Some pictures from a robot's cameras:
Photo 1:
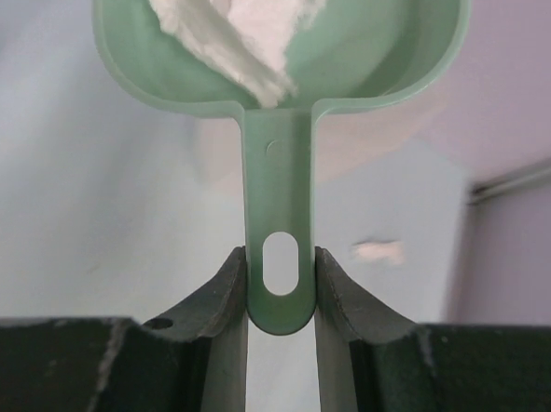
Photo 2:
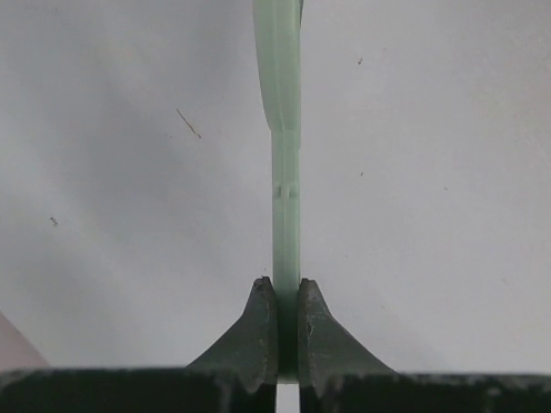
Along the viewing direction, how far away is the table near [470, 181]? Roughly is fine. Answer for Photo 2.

approximately 28 centimeters

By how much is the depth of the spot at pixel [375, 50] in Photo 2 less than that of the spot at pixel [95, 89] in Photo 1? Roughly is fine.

24 centimeters

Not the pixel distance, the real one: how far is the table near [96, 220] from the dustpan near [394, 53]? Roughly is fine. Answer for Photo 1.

approximately 43 centimeters

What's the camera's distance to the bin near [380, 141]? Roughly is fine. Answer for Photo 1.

approximately 65 centimeters

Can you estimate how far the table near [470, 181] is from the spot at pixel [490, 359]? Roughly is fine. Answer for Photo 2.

approximately 14 centimeters

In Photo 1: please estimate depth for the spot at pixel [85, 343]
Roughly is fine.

approximately 3 centimeters

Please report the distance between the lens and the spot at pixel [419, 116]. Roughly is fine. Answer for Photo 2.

approximately 28 centimeters

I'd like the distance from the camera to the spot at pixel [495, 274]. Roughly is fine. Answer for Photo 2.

approximately 29 centimeters

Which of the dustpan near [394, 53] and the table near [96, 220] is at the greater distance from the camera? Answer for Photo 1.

the table

